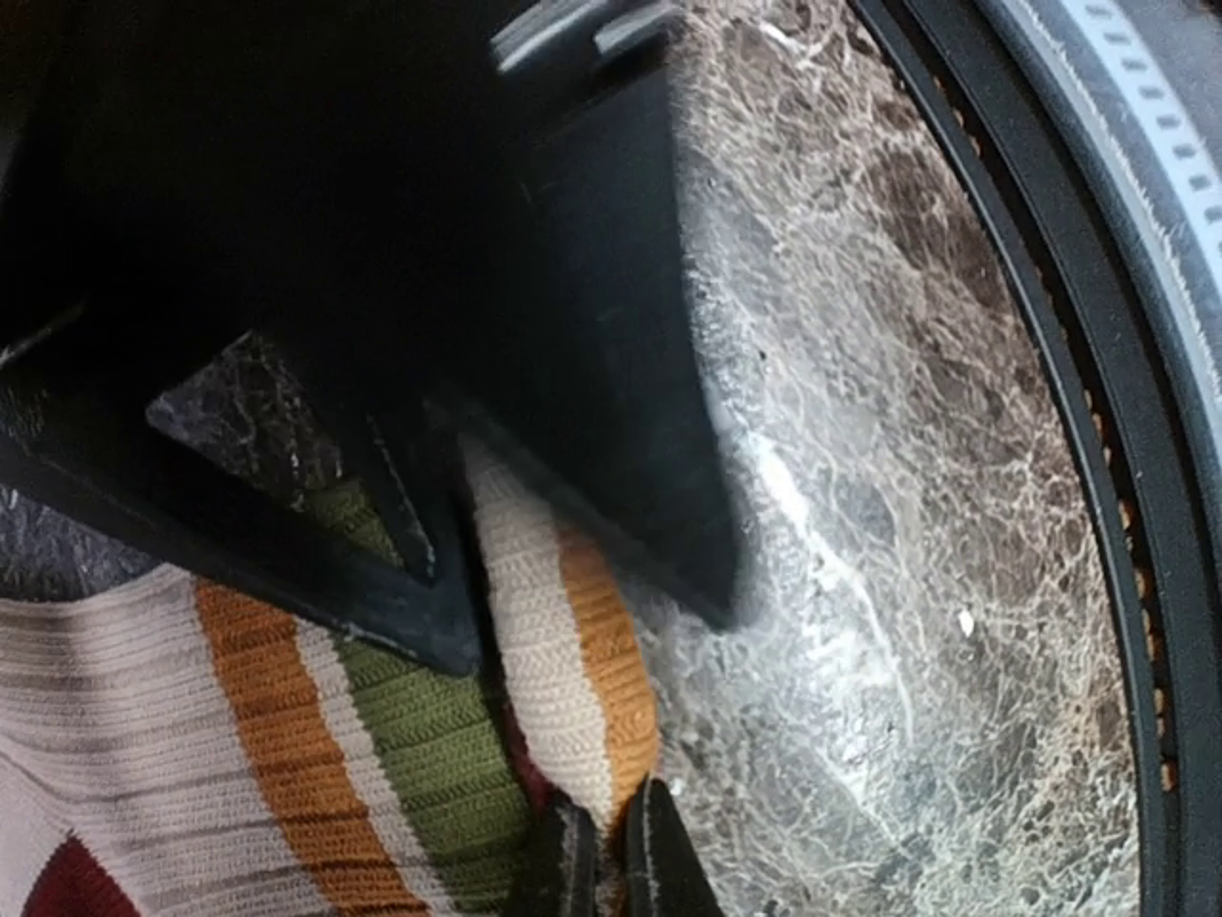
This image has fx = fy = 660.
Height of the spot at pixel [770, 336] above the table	0.0 centimetres.
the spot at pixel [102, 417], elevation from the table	4.8 centimetres.
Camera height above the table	10.8 centimetres.
